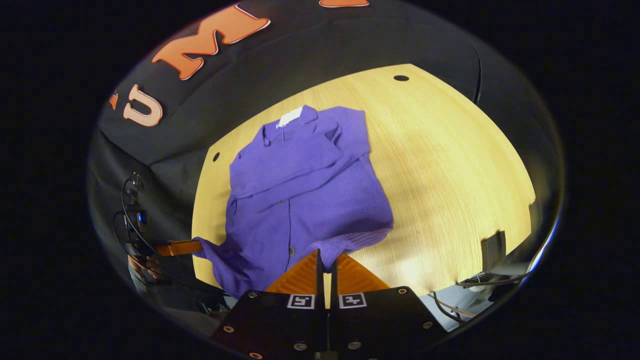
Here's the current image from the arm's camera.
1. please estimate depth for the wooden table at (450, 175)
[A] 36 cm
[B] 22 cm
[B]
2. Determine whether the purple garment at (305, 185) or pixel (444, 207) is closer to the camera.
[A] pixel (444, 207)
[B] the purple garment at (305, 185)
[A]
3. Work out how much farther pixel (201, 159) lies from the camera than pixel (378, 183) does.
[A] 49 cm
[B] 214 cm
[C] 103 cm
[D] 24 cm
[A]
